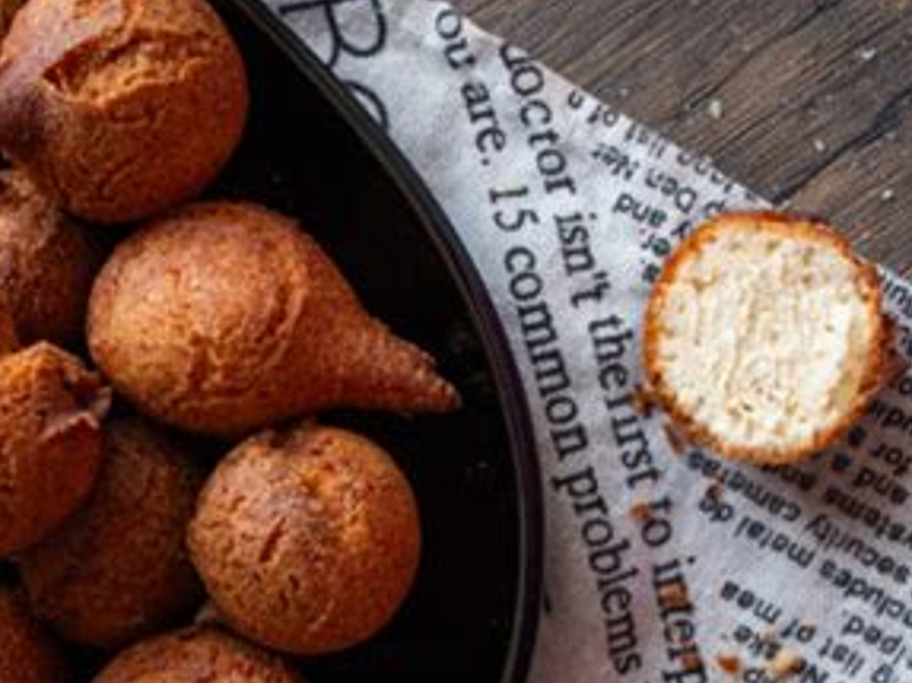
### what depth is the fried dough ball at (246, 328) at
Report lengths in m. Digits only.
0.432

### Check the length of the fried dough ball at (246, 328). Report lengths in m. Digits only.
0.057

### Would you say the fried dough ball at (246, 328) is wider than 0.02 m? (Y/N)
Y

